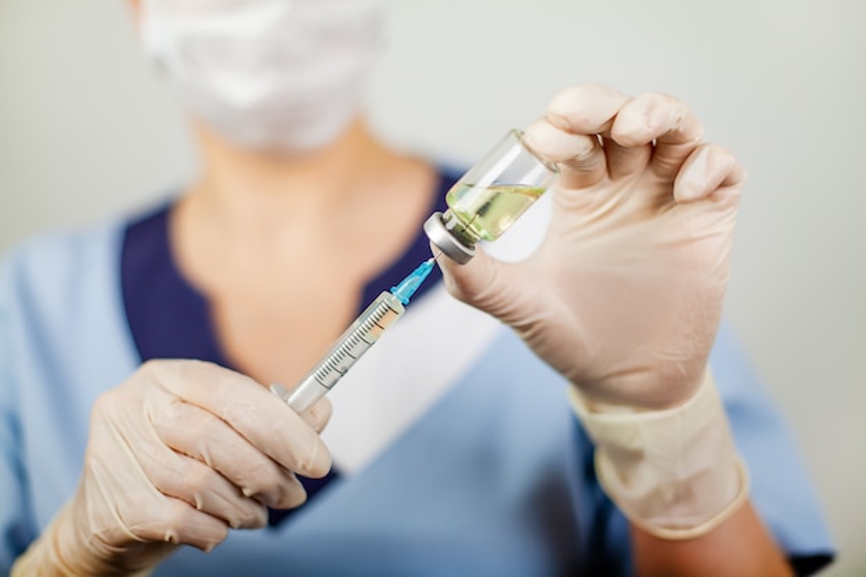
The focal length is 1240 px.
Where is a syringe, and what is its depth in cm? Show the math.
Pixel: (354, 342)
Endpoints: (291, 406), (435, 259)
Size in the image = √((435 - 291)² + (406 - 259)²) = 206 px
Actual size ≈ 7.5 cm
Depth = focal length × actual size / size in the image = 1240 × 7.5 / 206 = 45.1 cm
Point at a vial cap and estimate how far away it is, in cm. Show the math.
Pixel: (447, 240)
Endpoints: (428, 219), (468, 260)
Size in the image = √((468 - 428)² + (260 - 219)²) = 57 px
Actual size ≈ 2.0 cm
Depth = focal length × actual size / size in the image = 1240 × 2.0 / 57 = 43.5 cm
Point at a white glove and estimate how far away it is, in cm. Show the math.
Pixel: (631, 298)
Endpoints: (598, 86), (673, 538)
Size in the image = √((673 - 598)² + (538 - 86)²) = 458 px
Actual size ≈ 17.5 cm
Depth = focal length × actual size / size in the image = 1240 × 17.5 / 458 = 47.4 cm
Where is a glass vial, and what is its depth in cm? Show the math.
Pixel: (490, 198)
Endpoints: (439, 248), (534, 154)
Size in the image = √((534 - 439)² + (248 - 154)²) = 134 px
Actual size ≈ 4.7 cm
Depth = focal length × actual size / size in the image = 1240 × 4.7 / 134 = 43.5 cm
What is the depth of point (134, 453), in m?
0.474
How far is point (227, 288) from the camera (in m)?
0.639
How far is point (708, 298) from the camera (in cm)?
46.1
